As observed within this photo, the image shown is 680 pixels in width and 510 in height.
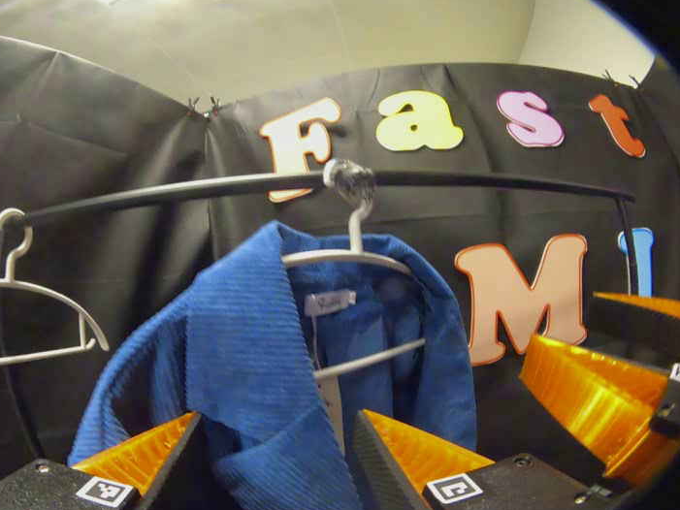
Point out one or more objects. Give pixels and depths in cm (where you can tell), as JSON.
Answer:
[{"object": "black rail", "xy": [203, 192], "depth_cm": 23.9}, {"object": "white hanger", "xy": [347, 257]}, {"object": "blue corduroy shirt", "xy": [280, 403], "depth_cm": 13.3}]

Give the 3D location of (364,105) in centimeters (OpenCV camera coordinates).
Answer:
(9.7, -52.5, 86.4)

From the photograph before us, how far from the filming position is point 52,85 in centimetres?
42.5

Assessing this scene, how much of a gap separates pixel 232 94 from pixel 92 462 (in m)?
1.522

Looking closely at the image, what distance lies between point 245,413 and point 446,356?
0.667ft

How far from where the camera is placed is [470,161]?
0.715 meters

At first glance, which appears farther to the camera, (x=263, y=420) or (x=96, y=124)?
(x=96, y=124)

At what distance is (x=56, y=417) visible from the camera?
358mm

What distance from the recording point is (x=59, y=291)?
0.452m

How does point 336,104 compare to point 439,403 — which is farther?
point 336,104

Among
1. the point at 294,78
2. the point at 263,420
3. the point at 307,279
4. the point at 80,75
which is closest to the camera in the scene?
the point at 263,420

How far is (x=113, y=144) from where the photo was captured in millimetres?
658

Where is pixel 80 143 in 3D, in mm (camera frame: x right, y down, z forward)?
(-645, -353, 543)

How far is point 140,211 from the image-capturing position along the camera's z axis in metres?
0.736

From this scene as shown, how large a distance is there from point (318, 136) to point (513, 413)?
1.005 metres

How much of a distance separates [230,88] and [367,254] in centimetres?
135.6

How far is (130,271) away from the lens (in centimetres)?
66.3

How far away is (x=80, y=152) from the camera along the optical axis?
543mm
